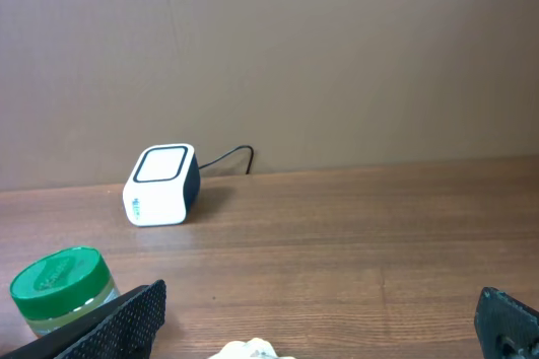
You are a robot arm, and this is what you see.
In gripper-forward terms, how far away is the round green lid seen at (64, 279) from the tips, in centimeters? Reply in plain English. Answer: The forward distance from the fingertips along the tool axis to the round green lid seen at (64, 279) is 13.5 cm.
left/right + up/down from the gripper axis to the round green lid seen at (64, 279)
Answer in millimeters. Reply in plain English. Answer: To center the round green lid seen at (64, 279) on the tool axis, the gripper moves 207 mm to the left and 112 mm down.
